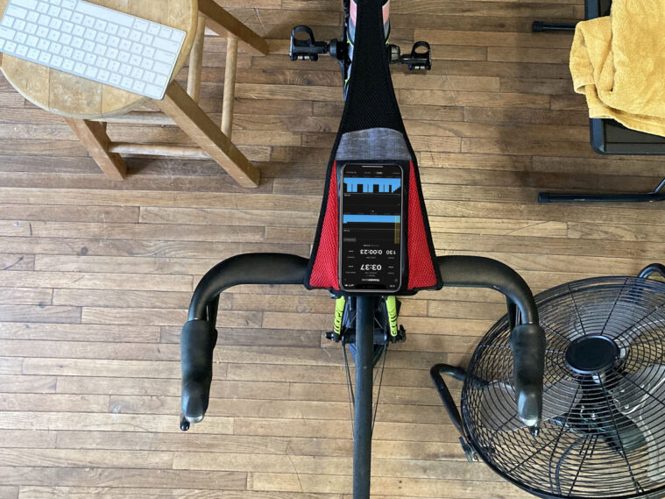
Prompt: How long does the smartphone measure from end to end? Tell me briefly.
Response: Roughly 163 millimetres at its longest.

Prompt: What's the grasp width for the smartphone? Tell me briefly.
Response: roughly 82 millimetres

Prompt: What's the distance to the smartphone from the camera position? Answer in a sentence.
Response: That's 1193 millimetres.

